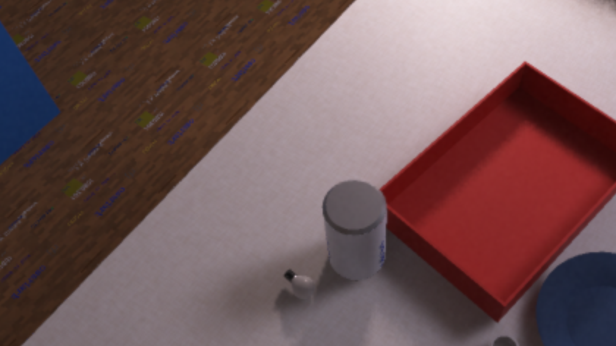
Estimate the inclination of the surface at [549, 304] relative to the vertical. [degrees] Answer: Around 68°
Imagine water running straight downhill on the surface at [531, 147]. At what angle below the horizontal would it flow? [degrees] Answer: Around 0°
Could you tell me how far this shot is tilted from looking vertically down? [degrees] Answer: Around 33°
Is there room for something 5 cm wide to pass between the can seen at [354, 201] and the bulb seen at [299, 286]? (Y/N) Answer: N
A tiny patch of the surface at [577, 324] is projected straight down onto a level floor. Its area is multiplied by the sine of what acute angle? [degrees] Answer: Around 90°
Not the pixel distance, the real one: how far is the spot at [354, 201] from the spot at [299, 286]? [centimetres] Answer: Around 13 cm
